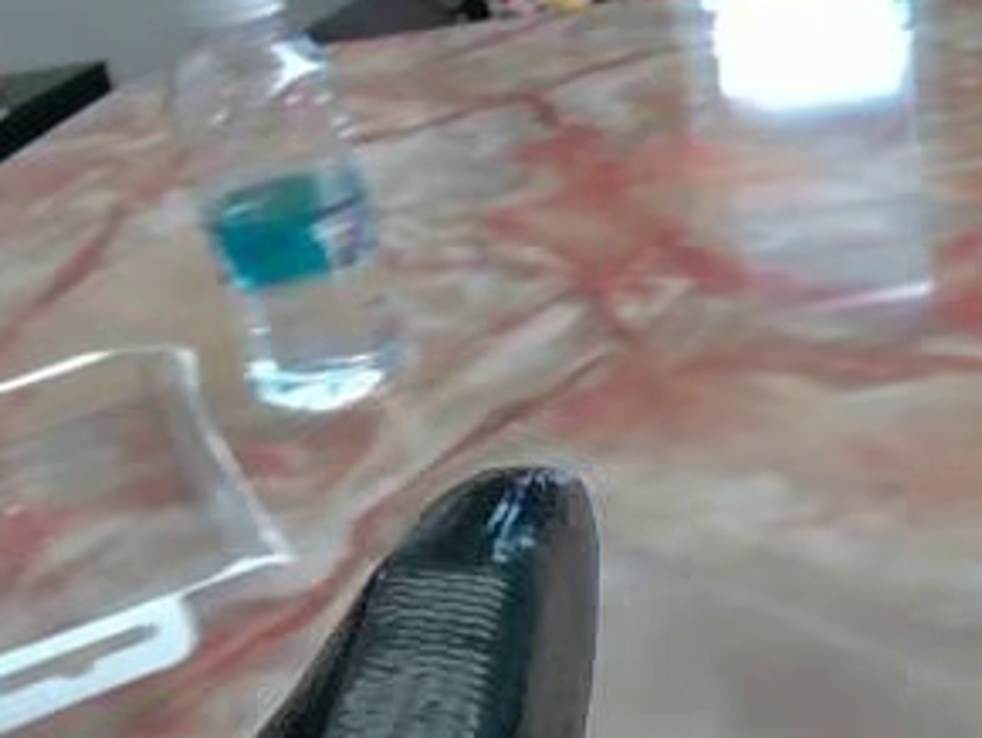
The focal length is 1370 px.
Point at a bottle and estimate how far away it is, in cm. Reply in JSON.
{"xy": [272, 177], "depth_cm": 41.1}
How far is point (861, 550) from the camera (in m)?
0.333
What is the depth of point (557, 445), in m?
0.400
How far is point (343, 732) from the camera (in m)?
0.063
